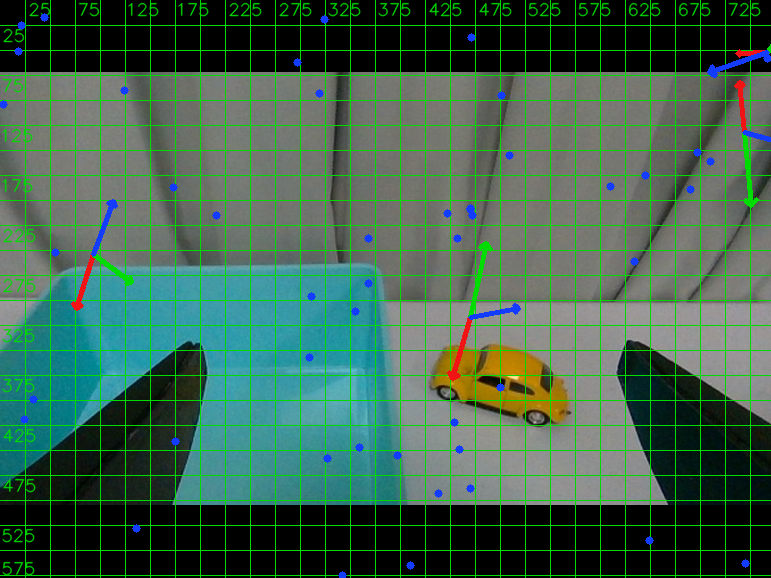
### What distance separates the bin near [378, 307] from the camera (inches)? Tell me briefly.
14.1 in.

